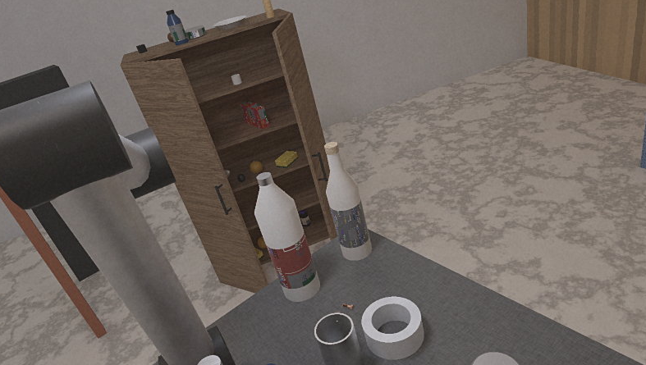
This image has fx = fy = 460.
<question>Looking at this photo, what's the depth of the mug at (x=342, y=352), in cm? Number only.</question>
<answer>77.9</answer>
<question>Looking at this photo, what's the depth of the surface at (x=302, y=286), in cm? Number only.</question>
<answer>102.2</answer>
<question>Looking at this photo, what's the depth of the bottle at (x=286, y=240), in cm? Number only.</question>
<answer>95.8</answer>
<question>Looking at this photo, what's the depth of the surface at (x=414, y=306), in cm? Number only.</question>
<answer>88.5</answer>
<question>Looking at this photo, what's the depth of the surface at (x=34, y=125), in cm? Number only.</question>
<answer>43.0</answer>
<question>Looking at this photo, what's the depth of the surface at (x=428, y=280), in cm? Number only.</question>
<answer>100.2</answer>
